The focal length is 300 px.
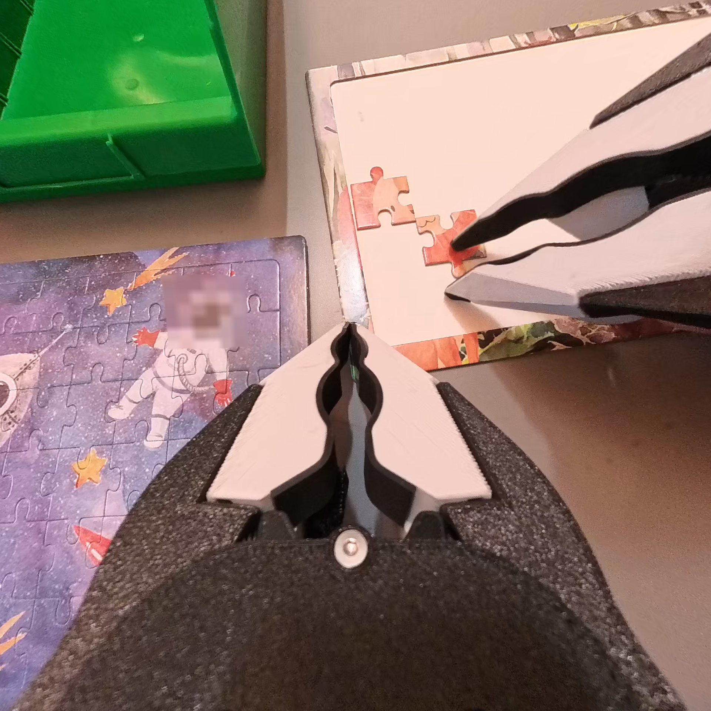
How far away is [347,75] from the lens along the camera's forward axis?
0.20m

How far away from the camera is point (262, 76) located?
0.19m

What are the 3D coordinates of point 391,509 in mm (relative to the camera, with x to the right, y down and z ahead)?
(9, 39, 75)

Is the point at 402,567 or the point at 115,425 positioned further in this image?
the point at 115,425

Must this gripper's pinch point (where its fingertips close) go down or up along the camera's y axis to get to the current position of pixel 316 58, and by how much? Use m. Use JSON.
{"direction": "up", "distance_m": 0.192}

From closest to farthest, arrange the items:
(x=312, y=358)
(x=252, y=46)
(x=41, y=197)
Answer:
(x=312, y=358) < (x=252, y=46) < (x=41, y=197)

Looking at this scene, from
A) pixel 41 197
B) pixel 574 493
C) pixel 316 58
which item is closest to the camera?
pixel 574 493

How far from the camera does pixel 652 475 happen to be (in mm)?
132

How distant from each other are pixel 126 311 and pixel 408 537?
0.591 ft

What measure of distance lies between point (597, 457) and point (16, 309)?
30.9 cm

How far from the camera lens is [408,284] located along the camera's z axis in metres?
0.16

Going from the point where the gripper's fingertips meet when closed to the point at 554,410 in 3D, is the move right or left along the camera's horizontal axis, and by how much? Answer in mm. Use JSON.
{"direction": "right", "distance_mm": 95}

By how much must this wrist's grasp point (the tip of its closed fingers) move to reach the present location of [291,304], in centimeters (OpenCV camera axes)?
(-3.4, -1.3, 0.7)

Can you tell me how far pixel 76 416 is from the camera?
14.8cm

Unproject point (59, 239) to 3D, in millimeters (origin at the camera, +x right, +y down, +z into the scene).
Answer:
(-180, -71, 181)

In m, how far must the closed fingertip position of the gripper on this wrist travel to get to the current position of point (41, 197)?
0.21

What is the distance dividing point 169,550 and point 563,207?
0.545 feet

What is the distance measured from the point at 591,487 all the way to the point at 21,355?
0.951 ft

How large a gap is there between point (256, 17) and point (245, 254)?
5.71 inches

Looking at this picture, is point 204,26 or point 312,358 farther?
point 204,26

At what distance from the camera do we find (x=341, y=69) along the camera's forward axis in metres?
0.20

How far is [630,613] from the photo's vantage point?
0.12 meters

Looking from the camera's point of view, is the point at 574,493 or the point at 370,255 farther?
the point at 370,255

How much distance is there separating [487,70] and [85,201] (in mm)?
272

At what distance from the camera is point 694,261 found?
0.258 feet

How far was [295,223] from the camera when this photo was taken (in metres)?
0.18

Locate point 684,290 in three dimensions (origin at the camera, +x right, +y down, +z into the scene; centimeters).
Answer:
(8.7, -1.7, 7.9)
